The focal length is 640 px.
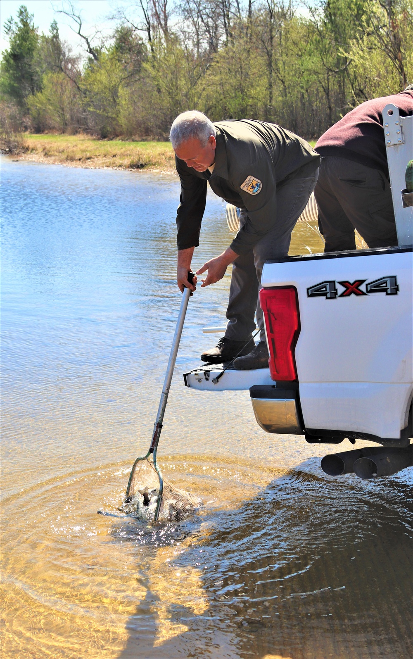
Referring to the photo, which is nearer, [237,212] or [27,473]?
[27,473]

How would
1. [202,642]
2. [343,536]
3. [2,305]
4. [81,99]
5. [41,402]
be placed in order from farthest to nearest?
[81,99]
[2,305]
[41,402]
[343,536]
[202,642]

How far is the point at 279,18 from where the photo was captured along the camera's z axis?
3734 cm

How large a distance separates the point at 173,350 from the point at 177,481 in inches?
28.4

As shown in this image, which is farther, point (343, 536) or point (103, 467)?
point (103, 467)

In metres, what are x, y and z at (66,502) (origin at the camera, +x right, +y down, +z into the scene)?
(-0.73, 0.90, 3.32)

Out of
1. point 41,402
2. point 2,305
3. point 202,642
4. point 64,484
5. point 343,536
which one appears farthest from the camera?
point 2,305

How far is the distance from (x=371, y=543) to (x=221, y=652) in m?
0.95

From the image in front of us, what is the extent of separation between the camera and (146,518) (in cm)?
314

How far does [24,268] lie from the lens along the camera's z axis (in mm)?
9484

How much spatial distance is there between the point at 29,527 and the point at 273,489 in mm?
1258

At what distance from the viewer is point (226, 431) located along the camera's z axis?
4.17 metres

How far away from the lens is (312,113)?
35.0 meters

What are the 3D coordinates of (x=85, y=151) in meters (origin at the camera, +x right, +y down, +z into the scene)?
(-7.13, -10.53, 37.78)

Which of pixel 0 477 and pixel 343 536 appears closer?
pixel 343 536

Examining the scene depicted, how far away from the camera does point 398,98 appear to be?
3387 millimetres

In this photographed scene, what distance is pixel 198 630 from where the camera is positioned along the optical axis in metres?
2.36

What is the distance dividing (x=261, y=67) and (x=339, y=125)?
37259 millimetres

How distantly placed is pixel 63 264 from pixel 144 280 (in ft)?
6.35

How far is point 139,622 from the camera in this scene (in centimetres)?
242

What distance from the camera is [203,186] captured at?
398cm

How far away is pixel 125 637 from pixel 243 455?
1602mm

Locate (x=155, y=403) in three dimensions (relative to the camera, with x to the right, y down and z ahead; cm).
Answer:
(-37, 53, 459)
